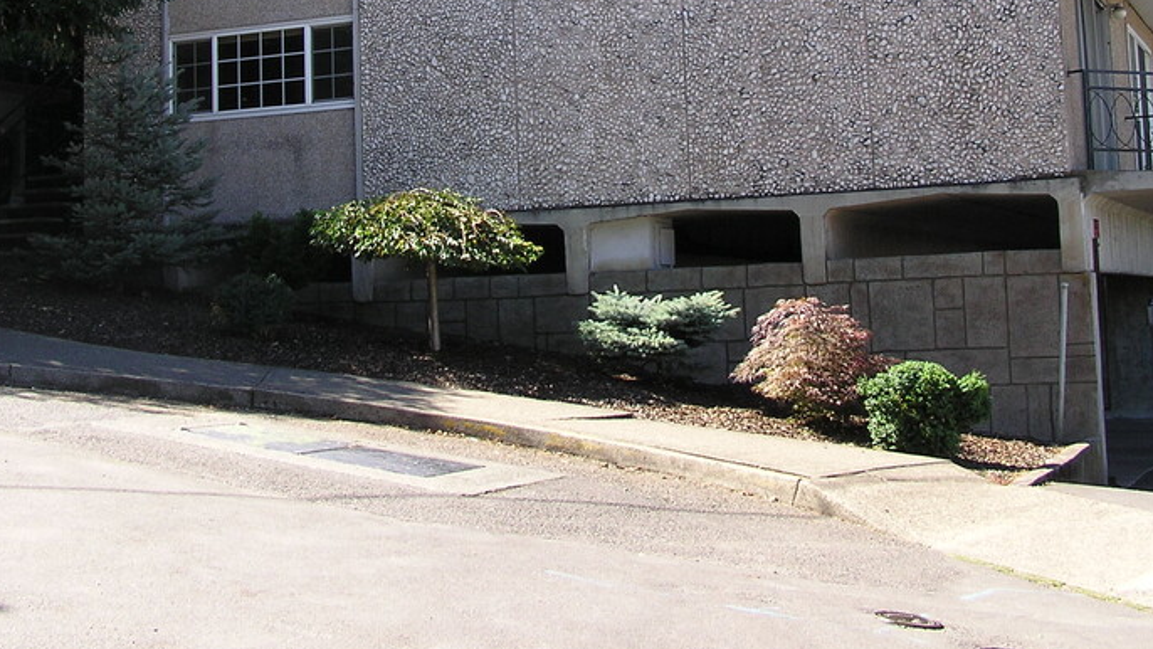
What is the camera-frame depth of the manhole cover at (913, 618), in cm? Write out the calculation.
Opposite edges: (875, 616), (943, 624)
Physical size across the view ≈ 31.9 cm
Size in pixels = √((943 - 875)² + (624 - 616)²) = 68 px
Focal length ≈ 1560 px
Distance = focal length · physical size / size in pixels = 1560 · 31.9 / 68 = 731.8 cm
